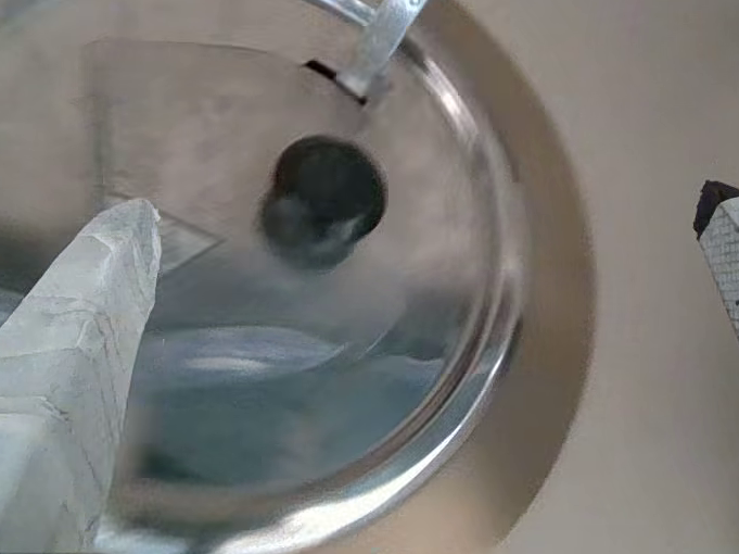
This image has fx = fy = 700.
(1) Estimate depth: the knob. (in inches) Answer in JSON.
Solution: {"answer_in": 10.1}
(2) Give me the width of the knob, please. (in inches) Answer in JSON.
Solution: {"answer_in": 1.6}
